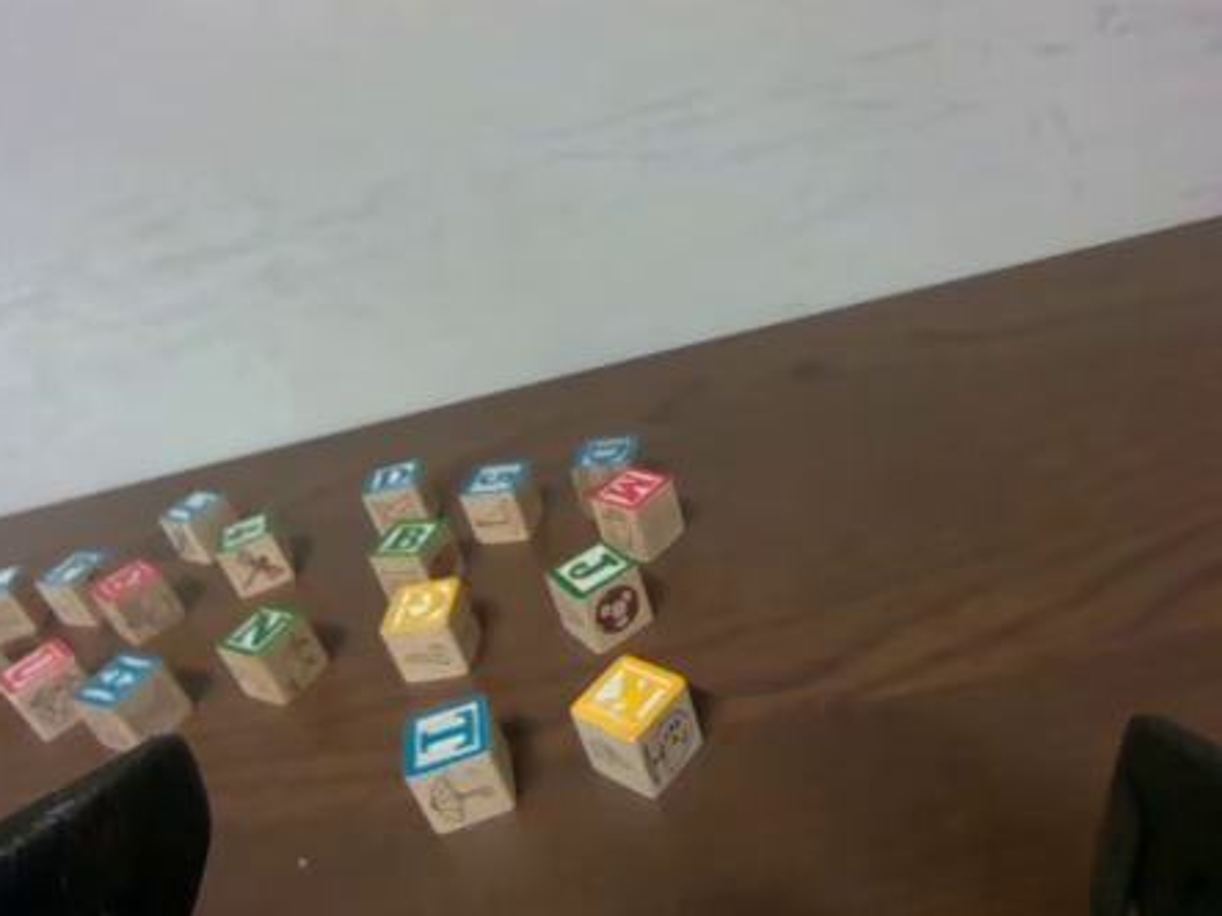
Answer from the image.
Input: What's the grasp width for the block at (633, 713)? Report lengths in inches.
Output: Around 1.6 in, I'd say.
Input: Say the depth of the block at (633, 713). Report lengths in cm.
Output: Looks like 29.6 cm.
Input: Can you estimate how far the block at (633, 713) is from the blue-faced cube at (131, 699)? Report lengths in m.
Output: About 0.229 m apart.
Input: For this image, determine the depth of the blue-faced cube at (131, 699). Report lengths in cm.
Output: 37.7 cm from the camera.
